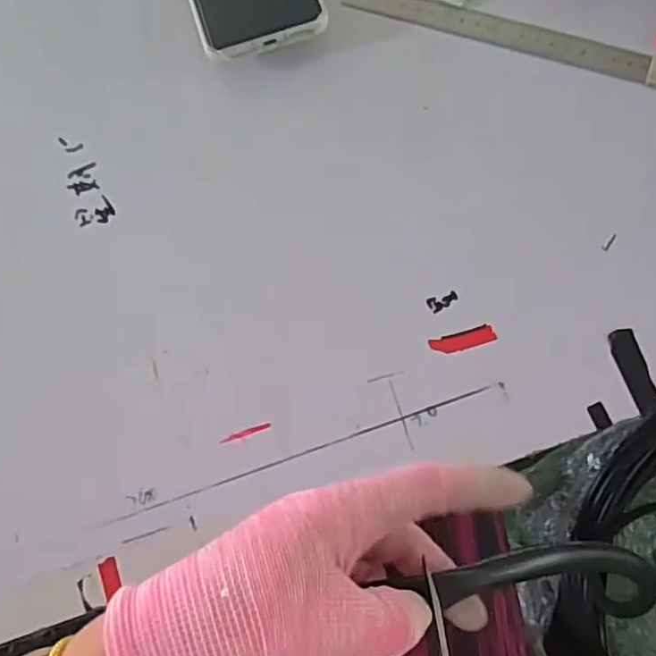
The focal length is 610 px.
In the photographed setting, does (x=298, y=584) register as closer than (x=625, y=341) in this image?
Yes

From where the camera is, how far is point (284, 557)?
212mm

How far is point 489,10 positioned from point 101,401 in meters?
0.396

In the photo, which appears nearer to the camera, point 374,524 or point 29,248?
point 374,524

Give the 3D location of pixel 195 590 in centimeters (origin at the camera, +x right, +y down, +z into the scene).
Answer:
(-4.7, 9.4, 21.0)

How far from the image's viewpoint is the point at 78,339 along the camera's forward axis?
48.7 centimetres

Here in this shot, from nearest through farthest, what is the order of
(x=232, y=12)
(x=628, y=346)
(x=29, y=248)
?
(x=628, y=346) → (x=232, y=12) → (x=29, y=248)

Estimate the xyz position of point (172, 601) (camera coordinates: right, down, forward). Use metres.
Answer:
(-0.054, 0.098, 0.209)

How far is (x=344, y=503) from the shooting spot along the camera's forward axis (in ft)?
0.743

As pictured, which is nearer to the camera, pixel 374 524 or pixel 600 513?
pixel 374 524

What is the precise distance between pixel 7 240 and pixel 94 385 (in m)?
0.119

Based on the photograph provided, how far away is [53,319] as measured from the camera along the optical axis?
1.566ft

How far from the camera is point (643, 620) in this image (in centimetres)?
89.3

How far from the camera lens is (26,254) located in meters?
0.461

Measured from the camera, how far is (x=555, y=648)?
84.8 centimetres

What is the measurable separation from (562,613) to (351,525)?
0.785 metres

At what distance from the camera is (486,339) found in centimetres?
35.4

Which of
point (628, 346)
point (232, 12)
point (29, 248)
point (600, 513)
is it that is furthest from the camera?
point (600, 513)

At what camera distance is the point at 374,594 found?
211 mm

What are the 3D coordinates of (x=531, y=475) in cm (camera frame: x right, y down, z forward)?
(33.1, 24.3, 94.8)

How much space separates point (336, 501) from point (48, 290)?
33.3cm

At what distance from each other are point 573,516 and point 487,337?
0.615 meters
